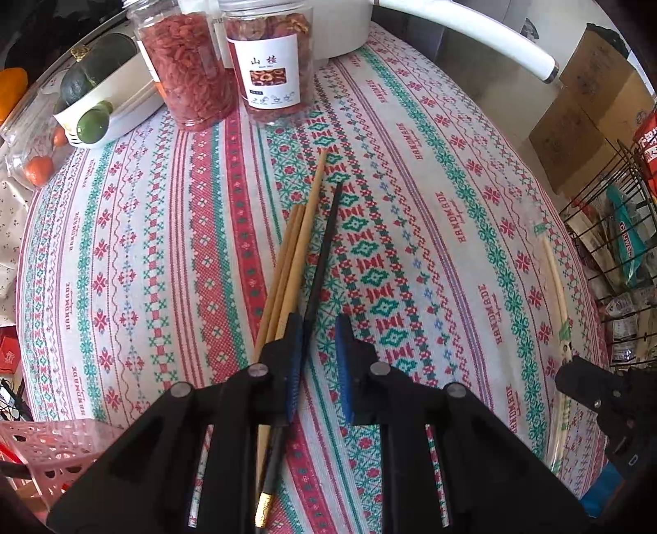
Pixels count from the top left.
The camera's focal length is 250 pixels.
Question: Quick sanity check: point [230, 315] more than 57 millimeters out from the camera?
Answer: yes

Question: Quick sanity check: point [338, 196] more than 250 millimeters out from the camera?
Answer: no

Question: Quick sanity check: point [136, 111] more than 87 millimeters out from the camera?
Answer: yes

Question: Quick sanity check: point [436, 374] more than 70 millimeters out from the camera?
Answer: yes

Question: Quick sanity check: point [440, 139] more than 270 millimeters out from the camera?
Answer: no

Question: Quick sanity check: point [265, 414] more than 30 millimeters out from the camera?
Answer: yes

